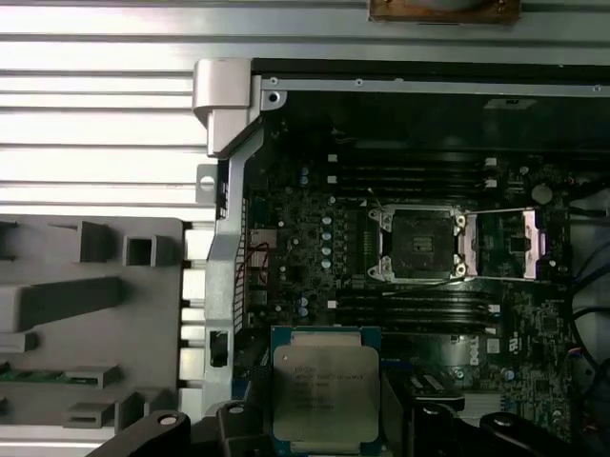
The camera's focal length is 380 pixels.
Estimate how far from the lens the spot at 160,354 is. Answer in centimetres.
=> That's 37.3 centimetres.
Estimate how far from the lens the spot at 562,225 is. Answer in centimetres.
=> That's 36.0 centimetres.
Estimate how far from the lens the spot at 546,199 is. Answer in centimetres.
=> That's 35.6 centimetres.
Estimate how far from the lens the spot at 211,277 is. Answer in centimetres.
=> That's 21.1 centimetres.
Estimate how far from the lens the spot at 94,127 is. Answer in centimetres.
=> That's 39.5 centimetres.
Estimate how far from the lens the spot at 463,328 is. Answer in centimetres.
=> That's 34.9 centimetres.
